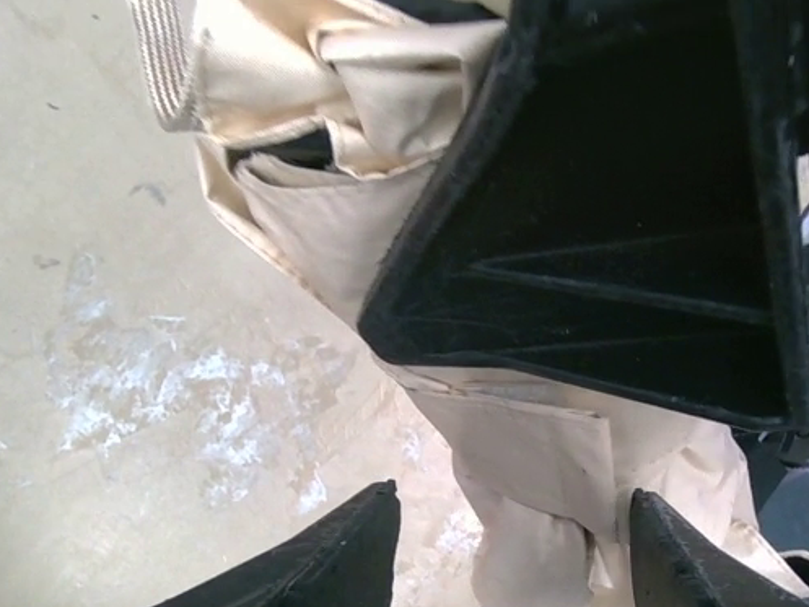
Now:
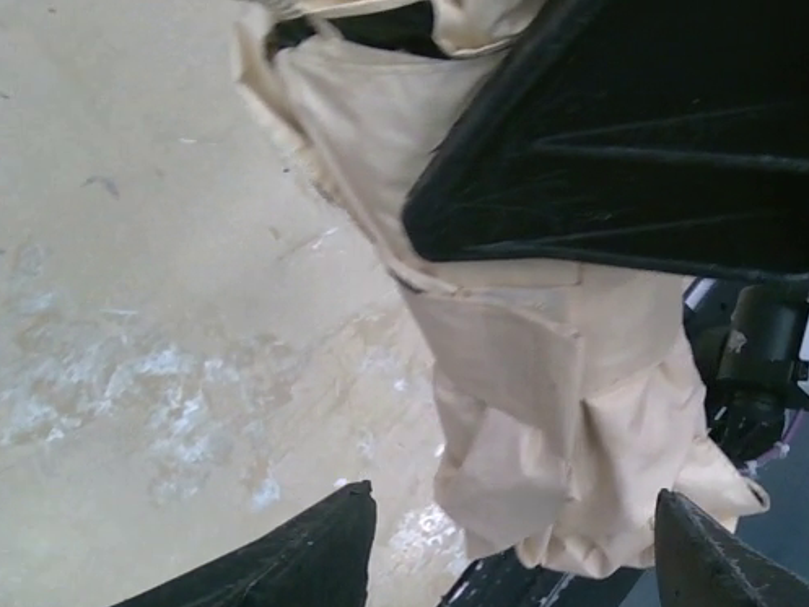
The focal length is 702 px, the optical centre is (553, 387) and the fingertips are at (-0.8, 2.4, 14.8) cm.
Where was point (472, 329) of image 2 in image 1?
[475, 424]
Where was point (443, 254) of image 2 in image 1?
[407, 360]
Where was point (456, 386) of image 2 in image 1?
[470, 474]
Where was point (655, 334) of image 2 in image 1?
[672, 422]
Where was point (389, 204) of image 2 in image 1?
[347, 311]
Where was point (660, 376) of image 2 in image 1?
[685, 462]
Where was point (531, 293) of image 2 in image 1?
[526, 389]
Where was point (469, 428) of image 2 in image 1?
[491, 514]
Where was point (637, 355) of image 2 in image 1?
[658, 442]
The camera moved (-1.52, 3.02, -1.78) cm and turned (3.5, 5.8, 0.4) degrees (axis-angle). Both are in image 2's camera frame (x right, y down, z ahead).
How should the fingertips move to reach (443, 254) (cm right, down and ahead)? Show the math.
In image 1: (407, 360)
Lens distortion: small
Corrected for the turn = (407, 360) rotated by (-3.5, -5.8, -0.4) degrees = (331, 404)
Parallax in y = 404 − 254 = 150 px
Pixels from centre = 404 − 387 = 17 px
Depth = (focal length × move down − pixels from centre × move ahead) / parallax = (702 × 3.02 − 17 × (-1.78)) / 150 = (2120.04 − (-30.26)) / 150 = 2150.3 / 150 = 14.3 cm
Right of the camera = (x − centre x) × depth / focal length = (443 − 553) × 14.3 / 702 = -2.2 cm
Down from the camera = (y − centre y) × depth / focal length = (254 − 387) × 14.3 / 702 = -2.7 cm
From the fingertips = (right, down, depth) − fingertips = (-2.2, -2.7, 14.3) − (-0.8, 2.4, 14.8) = (-1.4, -5.1, -0.5) cm
Between the fingers? no
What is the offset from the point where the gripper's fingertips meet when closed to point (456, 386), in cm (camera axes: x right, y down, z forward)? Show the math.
In image 1: (470, 474)
Lens distortion: small
Corrected for the turn = (470, 474) rotated by (-3.5, -5.8, -0.4) degrees = (396, 521)
Parallax in y = 521 − 386 = 135 px
Pixels from centre = 521 − 387 = 134 px
Depth = (focal length × move down − pixels from centre × move ahead) / parallax = (702 × 3.02 − 134 × (-1.78)) / 135 = (2120.04 − (-238.52)) / 135 = 2358.56 / 135 = 17.5 cm
Right of the camera = (x − centre x) × depth / focal length = (456 − 553) × 17.5 / 702 = -2.4 cm
Down from the camera = (y − centre y) × depth / focal length = (386 − 387) × 17.5 / 702 = 0.0 cm
From the fingertips = (right, down, depth) − fingertips = (-2.4, 0.0, 17.5) − (-0.8, 2.4, 14.8) = (-1.6, -2.4, 2.7) cm
Between the fingers? no
